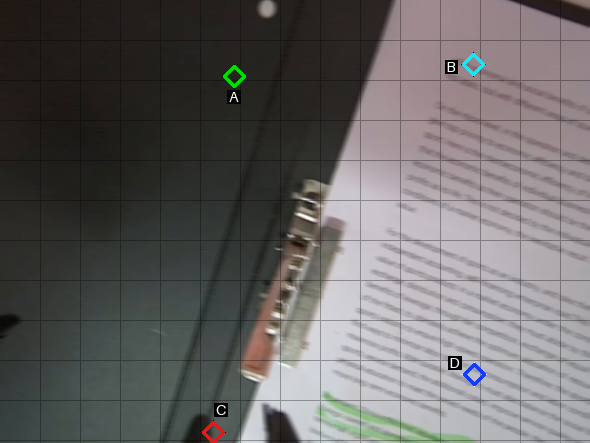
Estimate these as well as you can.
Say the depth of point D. 8.2 inches
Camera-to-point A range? 7.2 inches
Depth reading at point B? 7.5 inches
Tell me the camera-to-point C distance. 8.1 inches
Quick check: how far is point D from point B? 5.5 inches
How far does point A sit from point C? 6.9 inches
